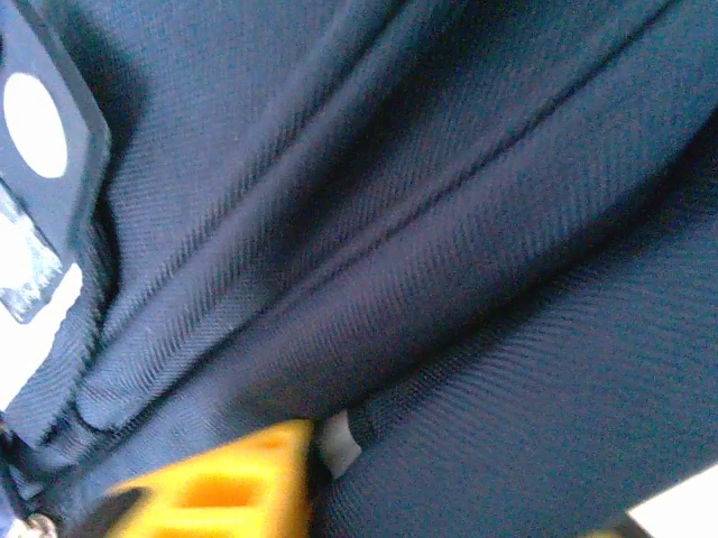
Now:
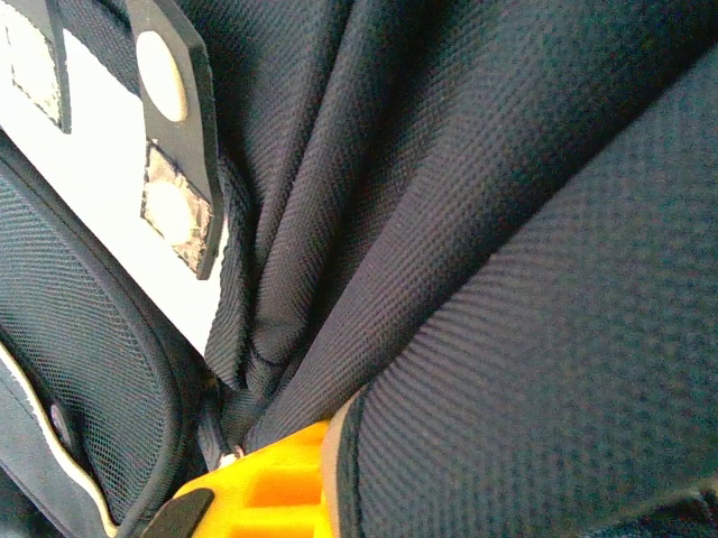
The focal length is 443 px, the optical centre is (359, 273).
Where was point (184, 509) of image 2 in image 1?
on the gripper
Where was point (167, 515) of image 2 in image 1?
on the gripper
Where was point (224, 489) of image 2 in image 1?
on the gripper
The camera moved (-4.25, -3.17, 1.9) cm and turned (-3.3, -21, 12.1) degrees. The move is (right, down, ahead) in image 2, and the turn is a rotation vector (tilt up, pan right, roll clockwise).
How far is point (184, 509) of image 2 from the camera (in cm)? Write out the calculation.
Same point in image 1: it moves with the camera, so can't triangulate
Estimated depth ≈ 5.9 cm
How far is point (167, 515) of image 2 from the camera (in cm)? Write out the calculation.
Same point in image 1: it moves with the camera, so can't triangulate
Estimated depth ≈ 5.8 cm
